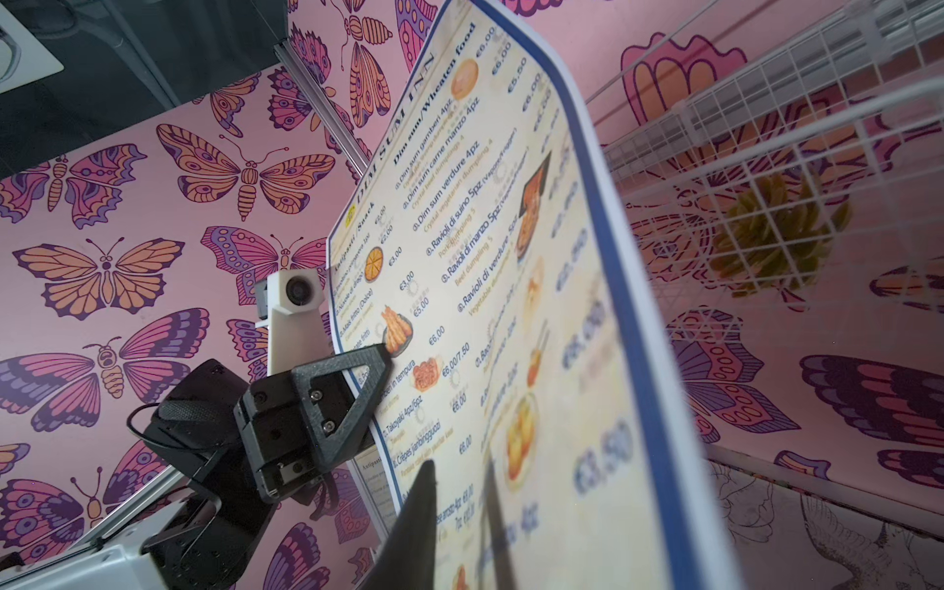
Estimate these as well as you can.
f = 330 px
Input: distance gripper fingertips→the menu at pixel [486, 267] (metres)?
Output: Approximately 0.077m.
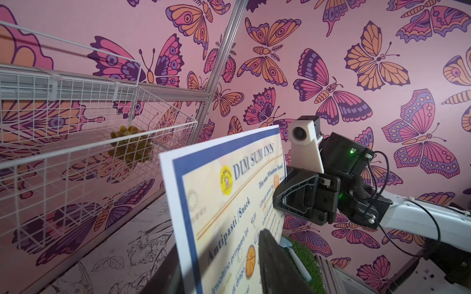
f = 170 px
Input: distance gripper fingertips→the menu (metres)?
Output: Approximately 0.034m.
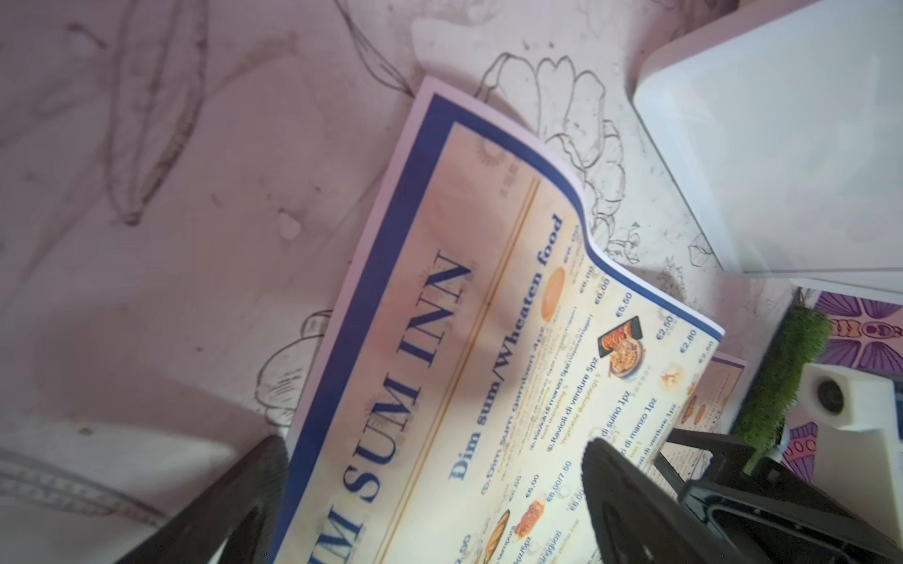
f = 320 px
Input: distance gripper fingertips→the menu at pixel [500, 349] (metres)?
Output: Approximately 0.038m.
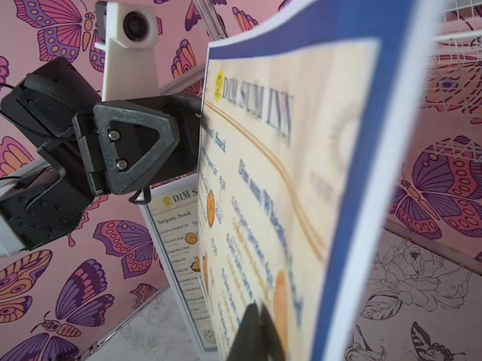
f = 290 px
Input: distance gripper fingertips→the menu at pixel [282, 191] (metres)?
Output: Approximately 0.044m.
